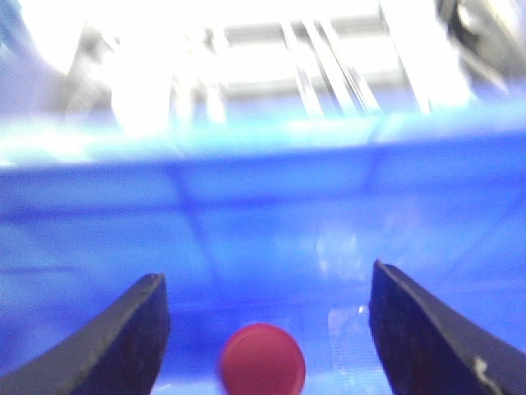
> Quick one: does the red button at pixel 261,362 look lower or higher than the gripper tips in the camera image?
lower
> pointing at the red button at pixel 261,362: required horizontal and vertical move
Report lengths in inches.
0.1 to the left; 2.9 down
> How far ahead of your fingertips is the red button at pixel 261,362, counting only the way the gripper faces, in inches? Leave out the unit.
2.1
